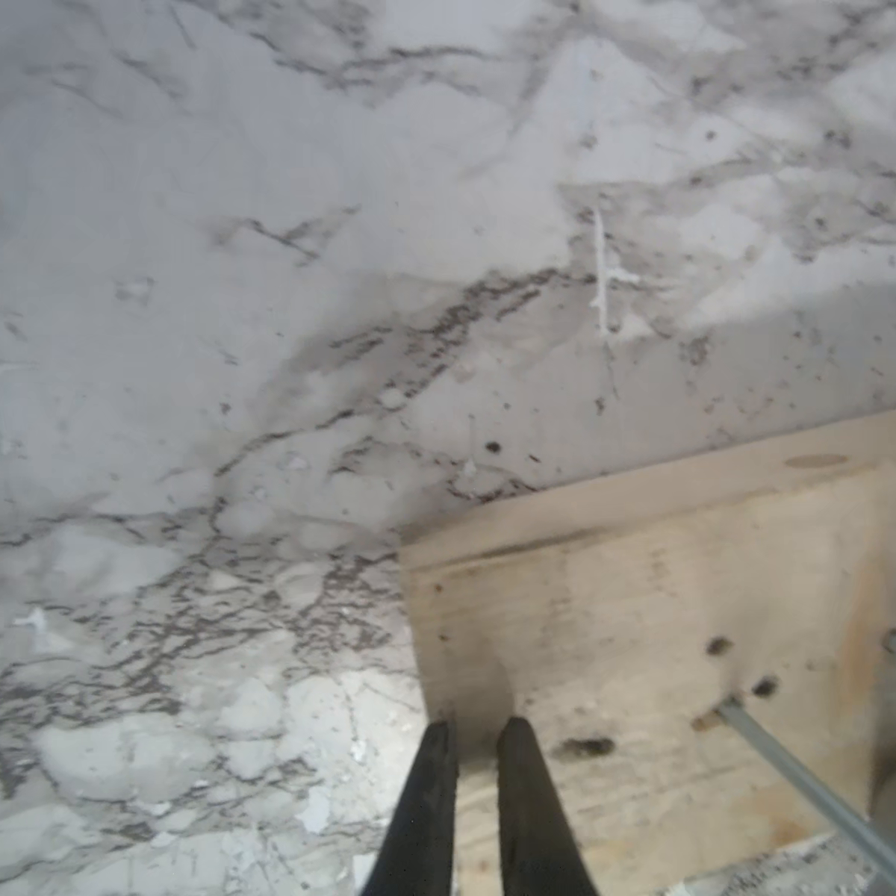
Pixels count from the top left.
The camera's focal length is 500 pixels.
How far ahead of the fingertips is the wooden board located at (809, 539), measured along the gripper's pointing direction, in mm? Number only.
=> 21
State the lateral offset of the wooden board with respect to the gripper tips. (Unit: mm)
=> right by 69
Up or down from the gripper's aim in the wrist cam: how far to the wooden board, in mm?
=> up by 29
